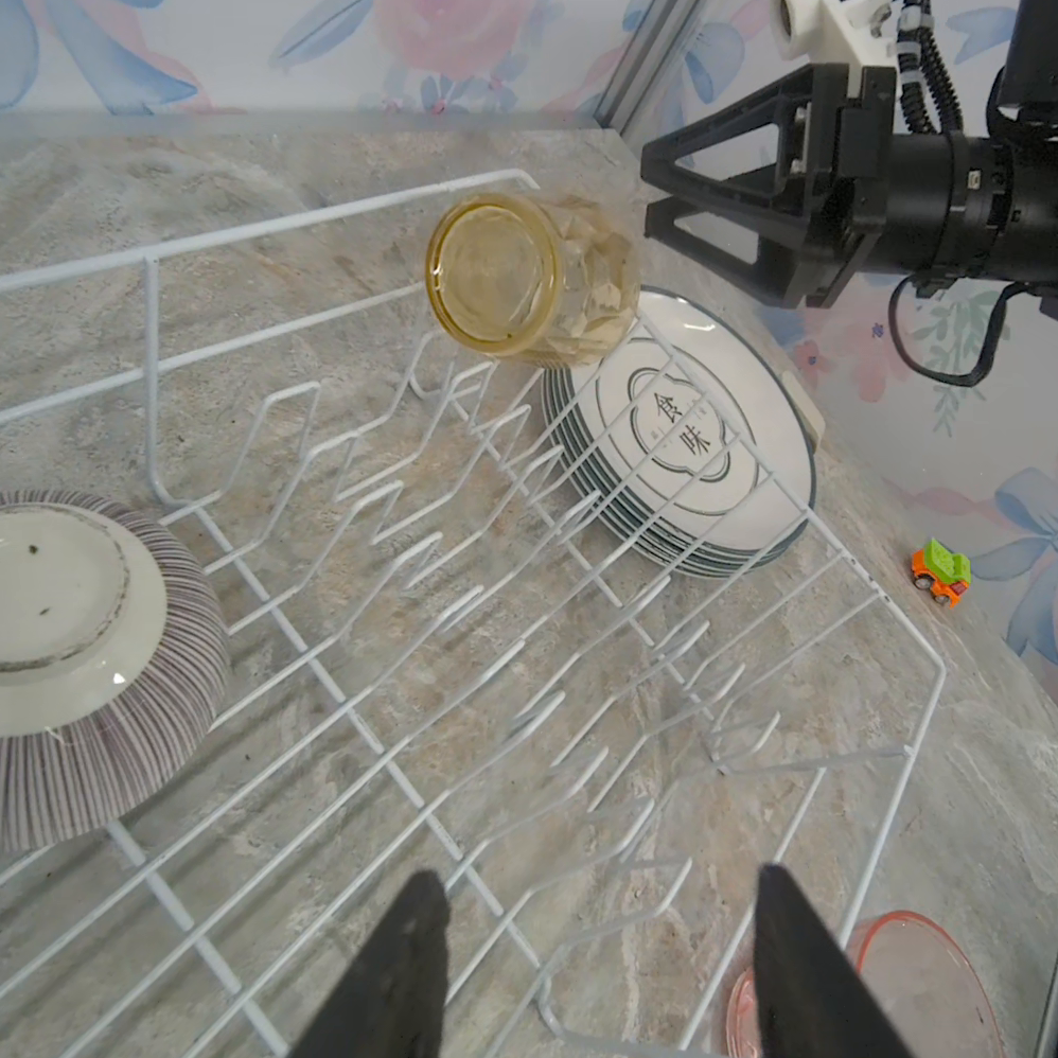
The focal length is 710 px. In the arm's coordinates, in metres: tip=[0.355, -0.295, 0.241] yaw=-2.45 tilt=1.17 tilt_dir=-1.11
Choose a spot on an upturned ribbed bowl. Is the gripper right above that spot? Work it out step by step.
Upturned ribbed bowl: pixel (13, 671)
Spot straight below the gripper: (290, 1015)
Offset right in the picture ≈ -0.102 m
Offset up in the picture ≈ 0.066 m
Picture right, in the arm's axes = (cos(yaw), sin(yaw)) = (cos(-2.45), sin(-2.45)) = (-0.770, -0.638)
Picture up, in the arm's axes = (-sin(yaw), cos(yaw)) = (0.638, -0.770)
Move = offset right · picture right + offset up · picture up = -0.102 · (-0.770, -0.638) + 0.066 · (0.638, -0.770) = (0.121, 0.014) m
Target = tip + move = (0.355, -0.295) + (0.121, 0.014) = (0.476, -0.281) m
Distance to move = √(0.121² + 0.014²) = 0.122 m
Lined up (within 0.02 m)? 0.122 ≥ 0.02, so no
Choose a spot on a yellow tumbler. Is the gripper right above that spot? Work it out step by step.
Yellow tumbler: pixel (535, 280)
Spot straight below the gripper: (290, 1015)
Offset right in the picture ≈ 0.010 m
Offset up in the picture ≈ 0.202 m
Picture right, in the arm's axes = (cos(yaw), sin(yaw)) = (cos(-2.45), sin(-2.45)) = (-0.770, -0.638)
Picture up, in the arm's axes = (-sin(yaw), cos(yaw)) = (0.638, -0.770)
Move = offset right · picture right + offset up · picture up = 0.010 · (-0.770, -0.638) + 0.202 · (0.638, -0.770) = (0.121, -0.162) m
Target = tip + move = (0.355, -0.295) + (0.121, -0.162) = (0.476, -0.457) m
Distance to move = √(0.121² + (-0.162)²) = 0.202 m
Lined up (within 0.02 m)? 0.202 ≥ 0.02, so no
